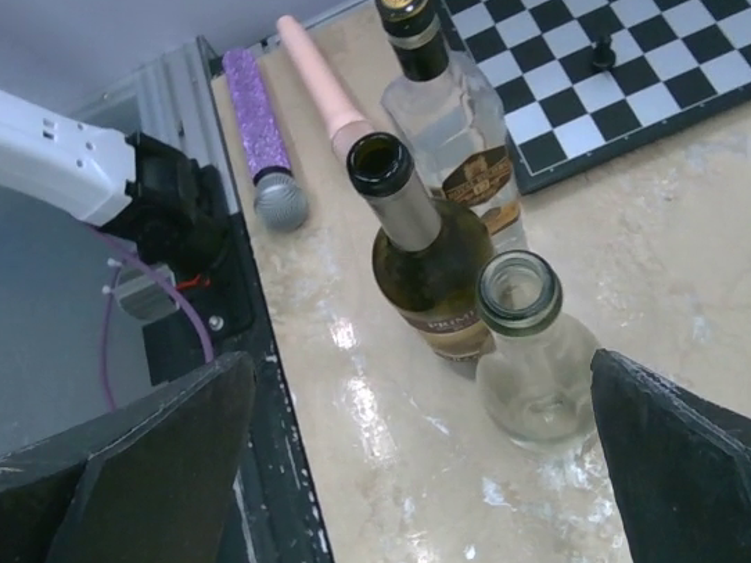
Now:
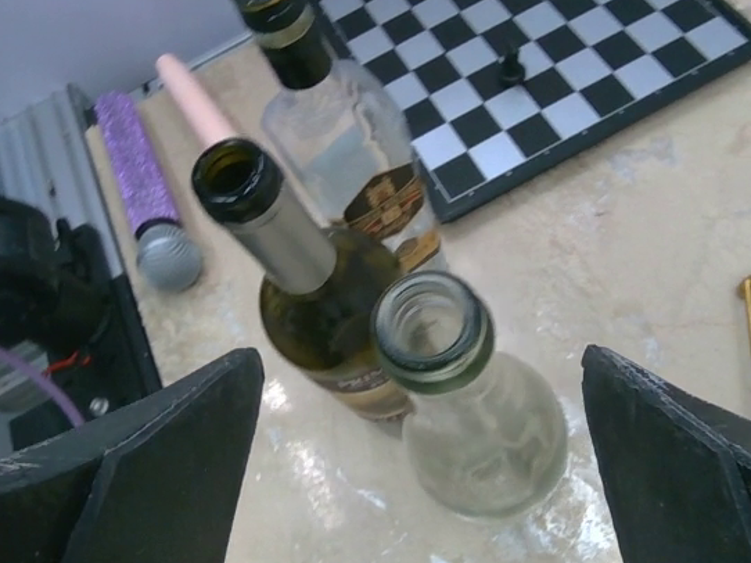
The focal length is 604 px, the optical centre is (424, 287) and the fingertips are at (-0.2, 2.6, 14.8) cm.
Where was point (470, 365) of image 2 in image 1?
[542, 320]
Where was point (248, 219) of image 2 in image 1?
[384, 195]
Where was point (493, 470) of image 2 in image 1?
[546, 408]
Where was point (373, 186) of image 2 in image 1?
[470, 163]
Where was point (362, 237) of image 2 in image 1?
[457, 206]
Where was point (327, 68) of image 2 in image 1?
[445, 65]
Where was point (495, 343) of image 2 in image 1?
[561, 307]
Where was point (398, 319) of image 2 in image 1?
[495, 281]
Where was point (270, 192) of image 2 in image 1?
[404, 176]
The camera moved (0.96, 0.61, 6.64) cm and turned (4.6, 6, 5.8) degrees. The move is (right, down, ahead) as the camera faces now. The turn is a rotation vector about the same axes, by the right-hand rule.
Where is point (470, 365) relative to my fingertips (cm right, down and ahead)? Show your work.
In image 1: (542, 320)
Lens distortion: small
With the camera's turn undone = (542, 320) rotated by (-4.6, -6, -5.8) degrees = (483, 359)
Shift in x = 483 − 470 = 13 px
Pixels from centre = 483 − 424 = 59 px
Depth = (focal length × move right − pixels from centre × move ahead) / shift = (604 × 0.96 − 59 × 6.64) / 13 = (579.84 − 391.76) / 13 = 188.08 / 13 = 14.5 cm
Right of the camera = (x − centre x) × depth / focal length = (470 − 424) × 14.5 / 604 = 1.1 cm
Down from the camera = (y − centre y) × depth / focal length = (365 − 287) × 14.5 / 604 = 1.9 cm
From the fingertips = (right, down, depth) − fingertips = (1.1, 1.9, 14.5) − (-0.2, 2.6, 14.8) = (1.3, -0.7, -0.3) cm
If I closed now, would that point be between the fingertips? yes
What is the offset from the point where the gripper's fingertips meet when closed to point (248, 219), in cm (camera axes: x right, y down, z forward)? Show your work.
In image 1: (384, 195)
Lens distortion: small
With the camera's turn undone = (384, 195) rotated by (-4.6, -6, -5.8) degrees = (314, 251)
Shift in x = 314 − 248 = 66 px
Pixels from centre = 314 − 424 = -110 px
Depth = (focal length × move right − pixels from centre × move ahead) / shift = (604 × 0.96 − (-110) × 6.64) / 66 = (579.84 − (-730.4)) / 66 = 1310.24 / 66 = 19.9 cm
Right of the camera = (x − centre x) × depth / focal length = (248 − 424) × 19.9 / 604 = -5.8 cm
Down from the camera = (y − centre y) × depth / focal length = (219 − 287) × 19.9 / 604 = -2.2 cm
From the fingertips = (right, down, depth) − fingertips = (-5.8, -2.2, 19.9) − (-0.2, 2.6, 14.8) = (-5.6, -4.8, 5.1) cm
If I closed now, would that point be between the fingertips? no
